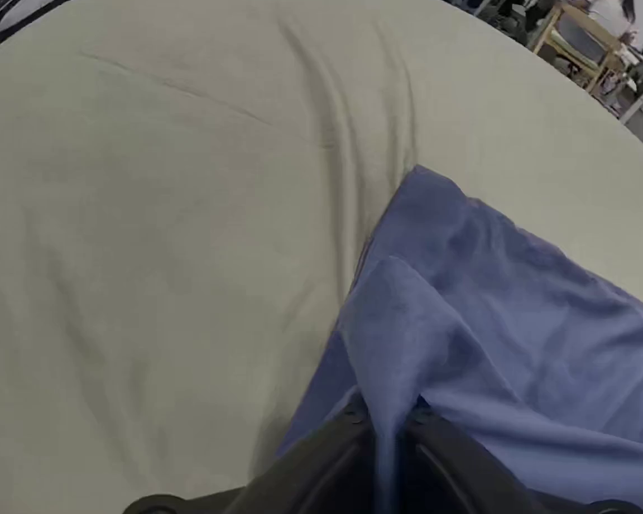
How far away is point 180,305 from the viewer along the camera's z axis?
6.73 inches

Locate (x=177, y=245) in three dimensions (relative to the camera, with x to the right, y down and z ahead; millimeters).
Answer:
(-91, -7, 188)

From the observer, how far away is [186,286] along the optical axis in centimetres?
17.7

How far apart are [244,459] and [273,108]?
0.857 feet

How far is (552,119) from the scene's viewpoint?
390 mm

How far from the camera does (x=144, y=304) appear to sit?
0.548 feet

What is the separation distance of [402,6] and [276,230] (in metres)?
0.609

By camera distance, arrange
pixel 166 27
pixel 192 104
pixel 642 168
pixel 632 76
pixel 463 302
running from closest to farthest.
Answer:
1. pixel 463 302
2. pixel 192 104
3. pixel 166 27
4. pixel 642 168
5. pixel 632 76

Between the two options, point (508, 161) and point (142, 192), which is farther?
point (508, 161)

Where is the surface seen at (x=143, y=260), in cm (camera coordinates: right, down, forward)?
(-11.1, 0.2, 18.0)

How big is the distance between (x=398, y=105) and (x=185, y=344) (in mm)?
289

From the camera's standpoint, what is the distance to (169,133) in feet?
0.761

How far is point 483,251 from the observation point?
204 mm

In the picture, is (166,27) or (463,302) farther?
(166,27)

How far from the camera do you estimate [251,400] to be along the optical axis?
0.501 feet

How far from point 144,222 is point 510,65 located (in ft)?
2.155

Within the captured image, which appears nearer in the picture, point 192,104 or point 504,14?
point 192,104

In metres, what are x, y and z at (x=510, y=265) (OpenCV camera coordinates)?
(0.135, 0.006, 0.201)

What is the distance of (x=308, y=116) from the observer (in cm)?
26.4

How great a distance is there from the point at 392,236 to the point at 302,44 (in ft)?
0.936

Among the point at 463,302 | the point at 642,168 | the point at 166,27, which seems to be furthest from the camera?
the point at 642,168

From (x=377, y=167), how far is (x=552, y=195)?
21.3 cm

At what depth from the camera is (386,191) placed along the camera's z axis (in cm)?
23.6
